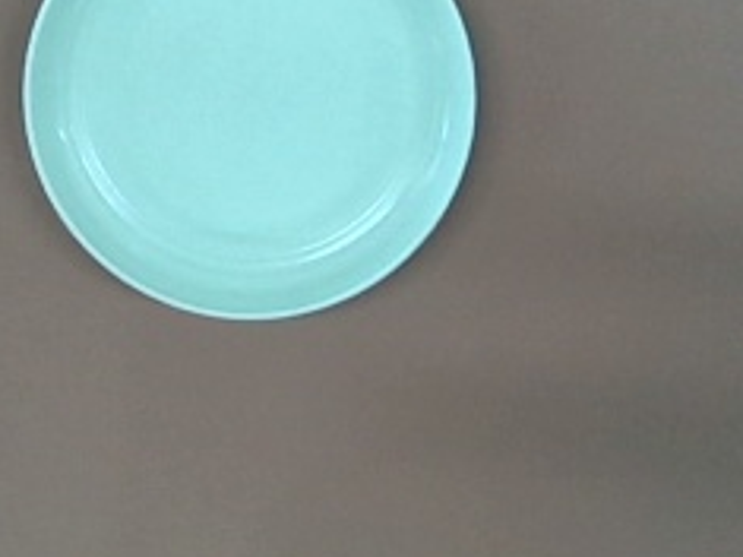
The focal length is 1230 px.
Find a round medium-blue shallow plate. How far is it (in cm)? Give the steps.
Pixel: (248, 55)
Edge pixels: (26, 96), (475, 96)
Size in the image = 475 - 26 = 449 px
Actual size ≈ 19.8 cm
Depth = focal length × actual size / size in the image = 1230 × 19.8 / 449 = 54.2 cm
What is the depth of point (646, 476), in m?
0.600
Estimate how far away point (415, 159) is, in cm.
55.5
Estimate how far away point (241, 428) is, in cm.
60.1
